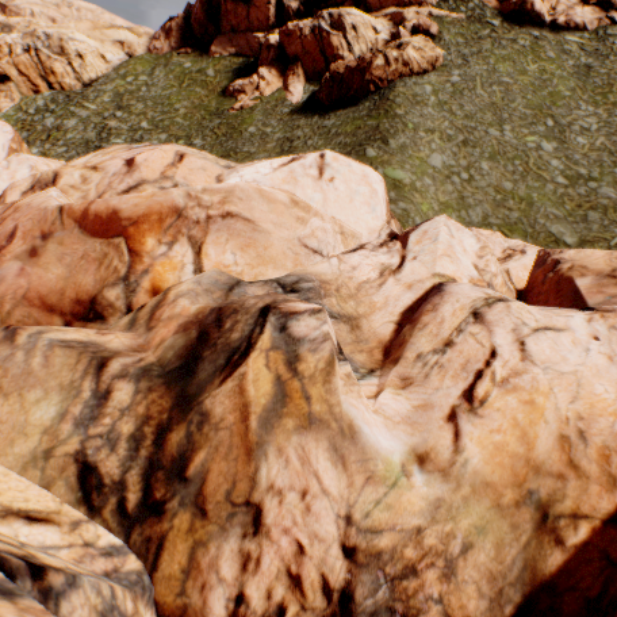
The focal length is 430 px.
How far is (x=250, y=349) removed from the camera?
6.87 meters

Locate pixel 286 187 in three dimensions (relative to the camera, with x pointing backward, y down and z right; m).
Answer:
(-13.31, -3.77, -0.64)

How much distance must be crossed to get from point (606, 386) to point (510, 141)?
96.8 ft

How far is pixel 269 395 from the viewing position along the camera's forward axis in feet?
21.1

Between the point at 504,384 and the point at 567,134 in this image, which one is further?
the point at 567,134

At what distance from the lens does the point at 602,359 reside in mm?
7274

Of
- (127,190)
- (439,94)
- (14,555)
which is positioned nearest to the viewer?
(14,555)

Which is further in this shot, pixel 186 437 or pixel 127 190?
pixel 127 190

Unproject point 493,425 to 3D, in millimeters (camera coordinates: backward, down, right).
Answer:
(-6666, 1825, 2922)

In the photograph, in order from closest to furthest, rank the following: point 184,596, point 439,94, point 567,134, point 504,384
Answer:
point 184,596, point 504,384, point 567,134, point 439,94

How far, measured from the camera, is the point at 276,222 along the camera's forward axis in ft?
34.6

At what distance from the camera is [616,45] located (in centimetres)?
3724

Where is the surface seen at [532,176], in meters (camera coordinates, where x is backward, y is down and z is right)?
(-28.54, -9.31, 15.80)

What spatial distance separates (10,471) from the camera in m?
6.60

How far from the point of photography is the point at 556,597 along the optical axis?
5402 millimetres

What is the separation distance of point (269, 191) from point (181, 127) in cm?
3619

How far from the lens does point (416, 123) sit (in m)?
31.5

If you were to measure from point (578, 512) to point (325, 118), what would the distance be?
3527cm

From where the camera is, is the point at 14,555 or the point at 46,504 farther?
the point at 46,504

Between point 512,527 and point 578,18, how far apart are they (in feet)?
168

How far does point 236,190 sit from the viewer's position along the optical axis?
9639mm

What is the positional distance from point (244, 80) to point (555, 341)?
4533cm

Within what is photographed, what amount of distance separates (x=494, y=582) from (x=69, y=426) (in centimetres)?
630
